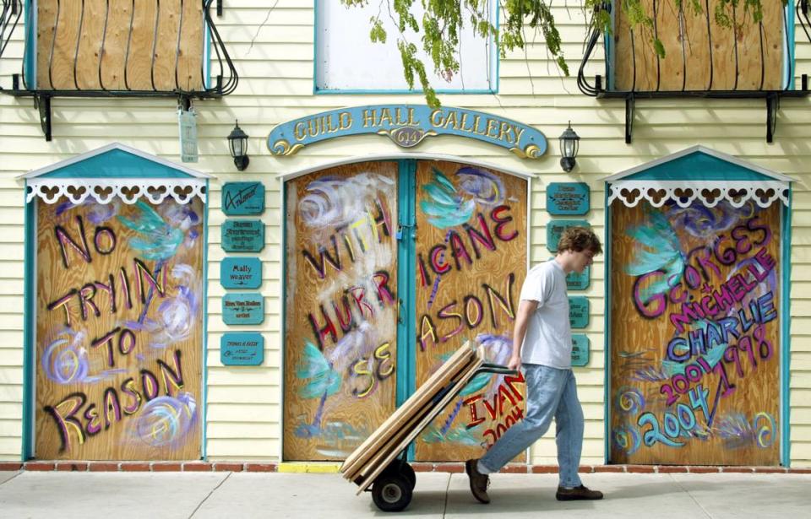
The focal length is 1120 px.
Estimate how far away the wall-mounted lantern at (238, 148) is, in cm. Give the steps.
Edge pixels: (236, 120), (238, 170)
Actual span ≈ 39.5 cm
Apparent span = √((238 - 236)² + (170 - 120)²) = 50 px
Distance = focal length × actual span / apparent span = 1120 × 39.5 / 50 = 884.8 cm
